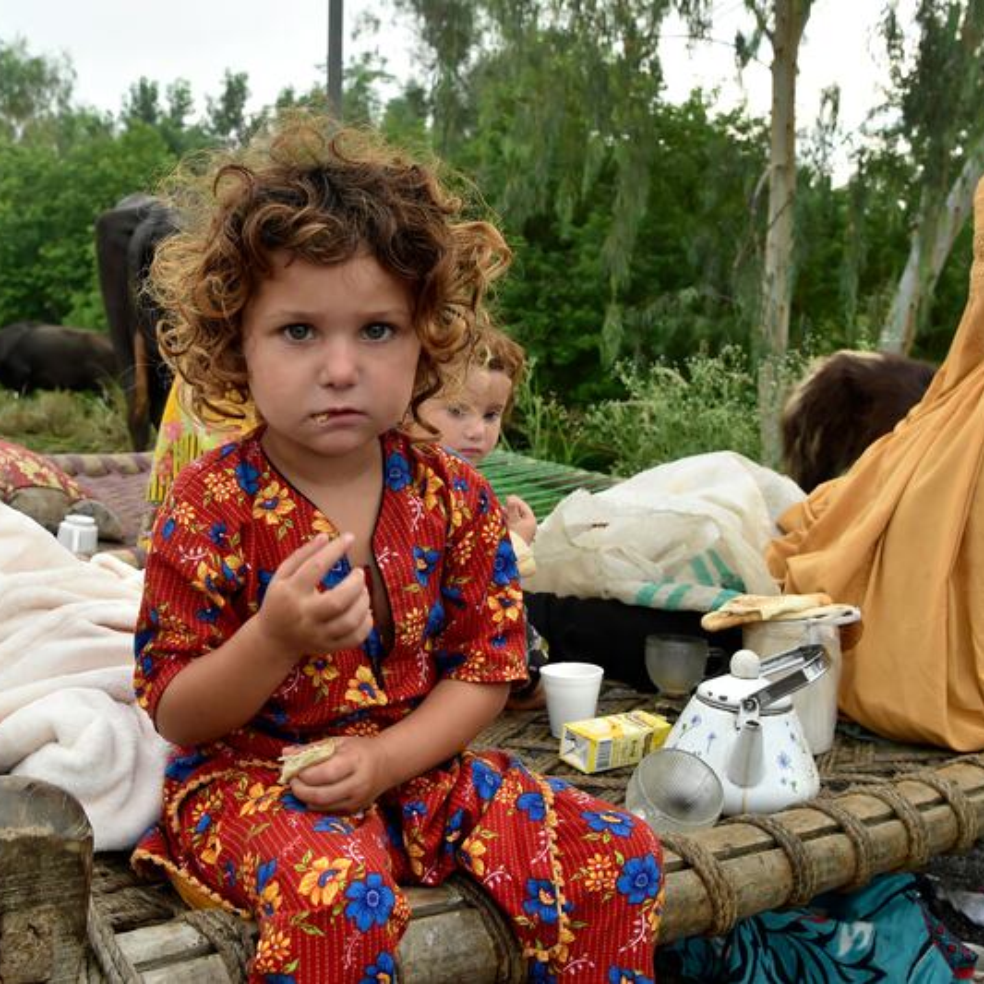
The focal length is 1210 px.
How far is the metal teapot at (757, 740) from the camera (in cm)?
218.6
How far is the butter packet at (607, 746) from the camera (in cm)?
240.4
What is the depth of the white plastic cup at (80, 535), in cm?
340.0
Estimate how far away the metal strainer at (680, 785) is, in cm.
209.4
